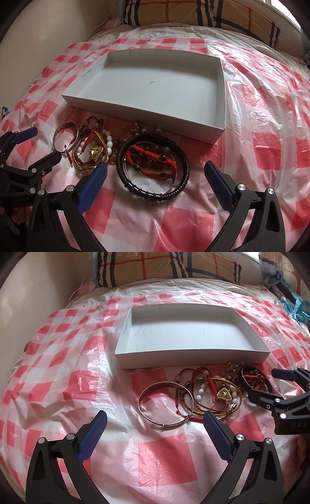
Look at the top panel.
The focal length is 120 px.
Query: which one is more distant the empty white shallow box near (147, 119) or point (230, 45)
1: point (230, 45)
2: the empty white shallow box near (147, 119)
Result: 1
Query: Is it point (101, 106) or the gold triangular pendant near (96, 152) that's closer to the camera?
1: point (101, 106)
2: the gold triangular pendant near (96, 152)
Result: 2
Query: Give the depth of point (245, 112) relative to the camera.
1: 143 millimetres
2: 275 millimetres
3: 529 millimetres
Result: 1
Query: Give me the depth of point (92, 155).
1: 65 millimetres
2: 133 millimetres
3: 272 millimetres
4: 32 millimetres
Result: 2
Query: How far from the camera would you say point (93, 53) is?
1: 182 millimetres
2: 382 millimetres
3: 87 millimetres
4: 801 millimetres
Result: 2
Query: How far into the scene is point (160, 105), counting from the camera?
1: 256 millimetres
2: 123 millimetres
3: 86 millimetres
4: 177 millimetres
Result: 4
